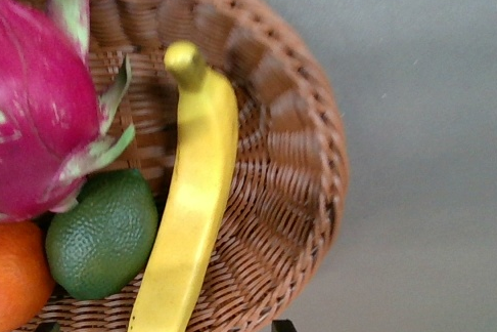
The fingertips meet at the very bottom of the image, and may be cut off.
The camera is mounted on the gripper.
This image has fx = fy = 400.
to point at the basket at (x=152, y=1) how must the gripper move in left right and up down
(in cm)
left by 1.0 cm; up by 15.1 cm
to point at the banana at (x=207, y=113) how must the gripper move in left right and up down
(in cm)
right by 1.9 cm; up by 9.3 cm
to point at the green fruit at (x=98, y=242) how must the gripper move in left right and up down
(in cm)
left by 4.3 cm; up by 2.0 cm
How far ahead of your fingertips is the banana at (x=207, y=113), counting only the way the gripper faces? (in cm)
roughly 6.0 cm
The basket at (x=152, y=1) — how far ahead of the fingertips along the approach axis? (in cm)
roughly 6.1 cm
